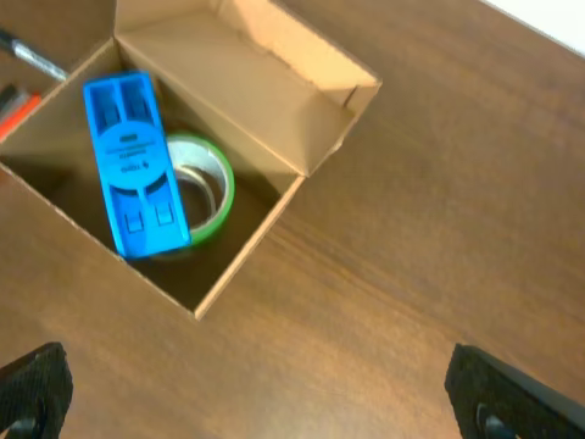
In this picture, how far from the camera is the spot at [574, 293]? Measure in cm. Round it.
Looks like 45 centimeters.
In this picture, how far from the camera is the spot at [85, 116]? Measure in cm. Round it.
Looks like 33 centimeters.
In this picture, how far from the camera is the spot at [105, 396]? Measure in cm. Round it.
Looks like 33 centimeters.
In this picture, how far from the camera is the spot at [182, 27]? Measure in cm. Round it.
Looks like 35 centimeters.
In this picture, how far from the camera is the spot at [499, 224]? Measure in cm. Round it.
Looks like 45 centimeters.
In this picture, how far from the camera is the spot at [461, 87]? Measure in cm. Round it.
Looks like 49 centimeters.
